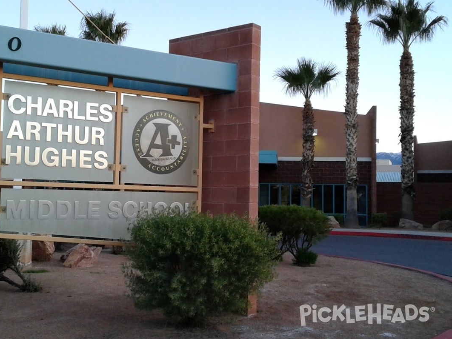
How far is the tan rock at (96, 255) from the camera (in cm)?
1241.4
